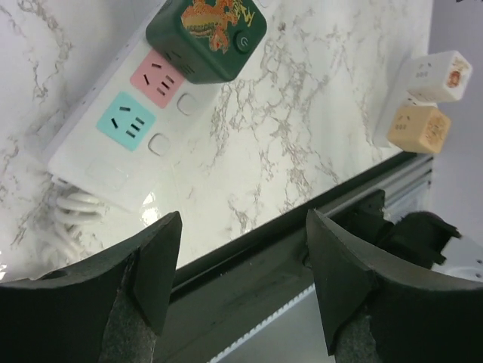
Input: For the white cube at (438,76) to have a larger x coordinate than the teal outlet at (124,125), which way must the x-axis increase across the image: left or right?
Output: right
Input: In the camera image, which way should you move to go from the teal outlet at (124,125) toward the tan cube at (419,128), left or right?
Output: right
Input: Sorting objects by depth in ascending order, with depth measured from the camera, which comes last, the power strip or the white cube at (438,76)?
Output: the white cube
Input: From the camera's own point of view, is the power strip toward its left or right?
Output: left
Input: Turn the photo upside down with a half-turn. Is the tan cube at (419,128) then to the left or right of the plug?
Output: left
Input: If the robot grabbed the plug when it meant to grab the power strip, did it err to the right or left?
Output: right
